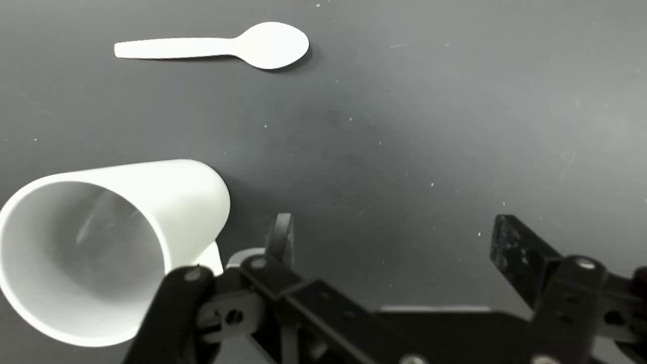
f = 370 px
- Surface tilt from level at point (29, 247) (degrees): 86°
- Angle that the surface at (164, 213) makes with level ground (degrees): 87°
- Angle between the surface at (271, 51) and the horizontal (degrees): 1°
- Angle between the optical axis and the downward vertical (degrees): 11°
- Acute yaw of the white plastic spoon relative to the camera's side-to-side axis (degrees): 0°
